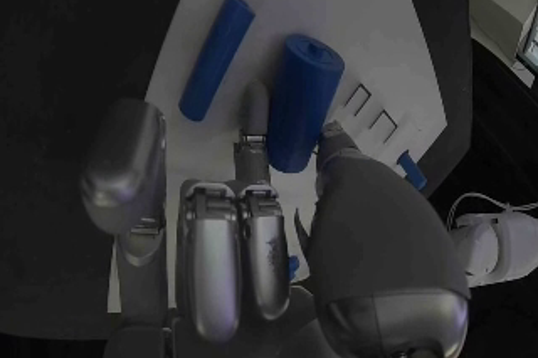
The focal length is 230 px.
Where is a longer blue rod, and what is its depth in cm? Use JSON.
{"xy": [217, 57], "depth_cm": 9.0}
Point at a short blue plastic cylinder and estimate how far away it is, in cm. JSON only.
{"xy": [300, 98], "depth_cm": 11.2}
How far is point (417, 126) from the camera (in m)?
0.263
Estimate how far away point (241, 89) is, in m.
0.123
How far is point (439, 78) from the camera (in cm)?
22.7
